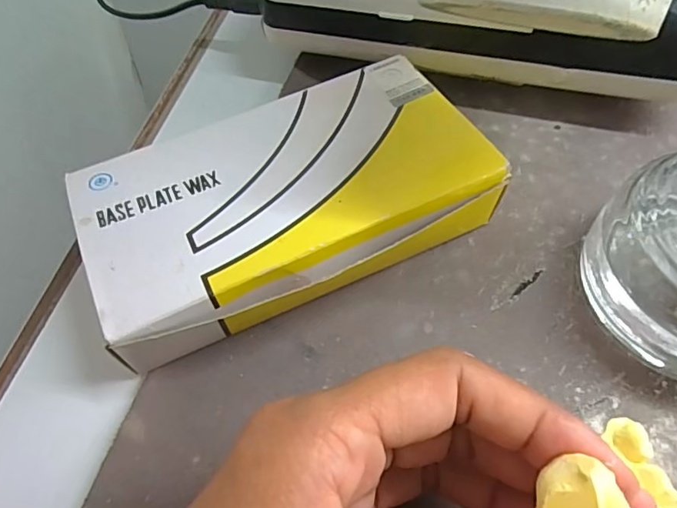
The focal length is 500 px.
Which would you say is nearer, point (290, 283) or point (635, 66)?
point (290, 283)

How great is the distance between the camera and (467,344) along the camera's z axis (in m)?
0.185

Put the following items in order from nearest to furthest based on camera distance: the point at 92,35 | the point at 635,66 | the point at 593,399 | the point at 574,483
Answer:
the point at 574,483 < the point at 593,399 < the point at 635,66 < the point at 92,35

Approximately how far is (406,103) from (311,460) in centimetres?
14.9

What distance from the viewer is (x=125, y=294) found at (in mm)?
157

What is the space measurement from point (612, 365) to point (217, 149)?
6.46 inches

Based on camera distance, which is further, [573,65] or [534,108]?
[534,108]

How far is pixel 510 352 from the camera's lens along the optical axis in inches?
7.25

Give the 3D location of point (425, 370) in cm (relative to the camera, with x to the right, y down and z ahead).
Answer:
(2.0, 2.7, 11.7)

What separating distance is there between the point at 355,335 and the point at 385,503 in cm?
5.9

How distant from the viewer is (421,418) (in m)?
0.114

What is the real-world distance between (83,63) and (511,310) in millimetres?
433

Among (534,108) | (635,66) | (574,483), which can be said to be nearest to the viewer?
(574,483)

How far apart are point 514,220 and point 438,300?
1.99 inches

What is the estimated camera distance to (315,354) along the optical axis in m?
0.182

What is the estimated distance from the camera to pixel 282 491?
0.097 metres

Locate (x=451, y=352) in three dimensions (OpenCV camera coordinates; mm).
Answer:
(27, 24, 123)

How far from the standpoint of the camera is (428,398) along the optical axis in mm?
115

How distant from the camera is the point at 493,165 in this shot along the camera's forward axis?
0.184 m

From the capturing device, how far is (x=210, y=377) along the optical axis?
0.177m

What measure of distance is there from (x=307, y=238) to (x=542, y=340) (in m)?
0.093

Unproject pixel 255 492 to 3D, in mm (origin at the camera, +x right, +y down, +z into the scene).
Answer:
(-16, 47, 97)

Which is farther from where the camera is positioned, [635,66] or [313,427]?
[635,66]
